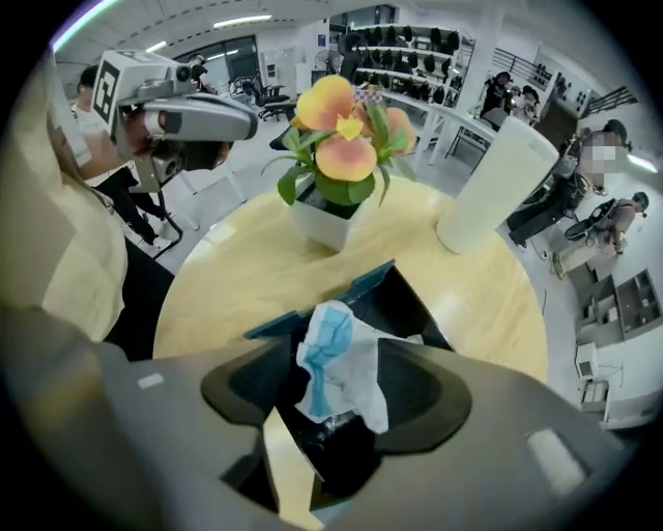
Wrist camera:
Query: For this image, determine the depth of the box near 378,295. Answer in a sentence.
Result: The box near 378,295 lies at roughly 6 in from the camera.
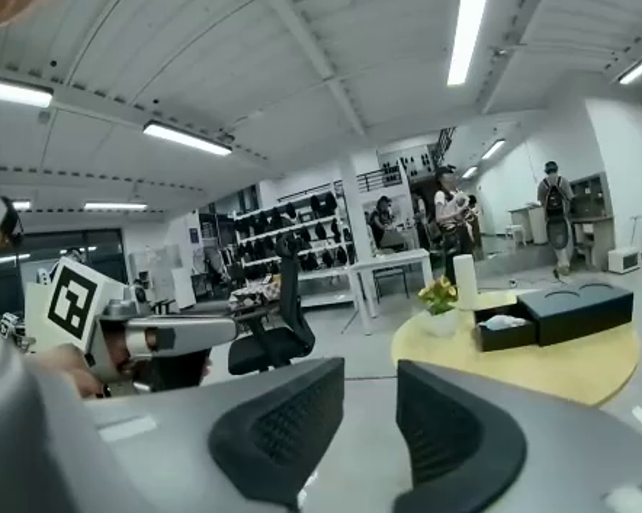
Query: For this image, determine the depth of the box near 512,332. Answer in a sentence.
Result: The box near 512,332 lies at roughly 13 in from the camera.
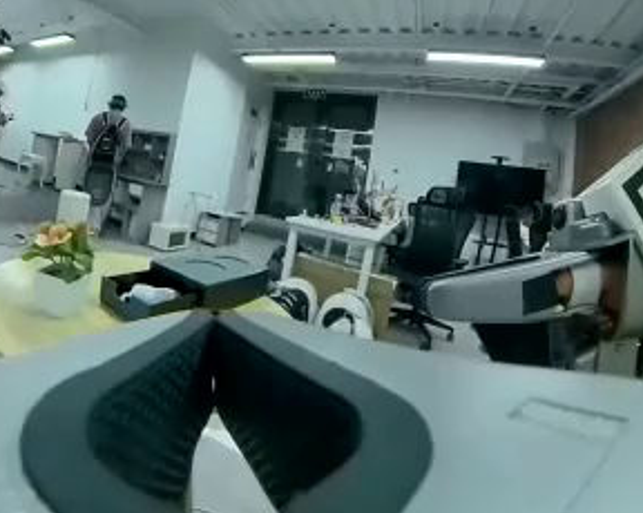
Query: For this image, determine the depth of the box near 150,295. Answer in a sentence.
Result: The box near 150,295 lies at roughly 21 in from the camera.
